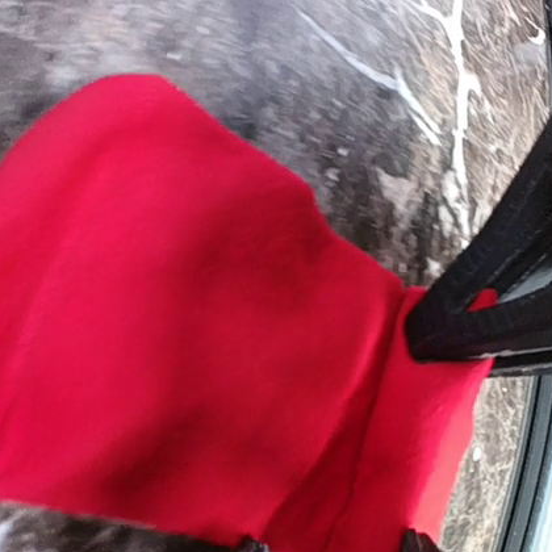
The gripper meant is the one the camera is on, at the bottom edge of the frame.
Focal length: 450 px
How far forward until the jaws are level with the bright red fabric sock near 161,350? The bright red fabric sock near 161,350: 0.9 centimetres.
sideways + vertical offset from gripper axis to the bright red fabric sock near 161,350 The gripper should go 3.2 centimetres left and 4.6 centimetres up.
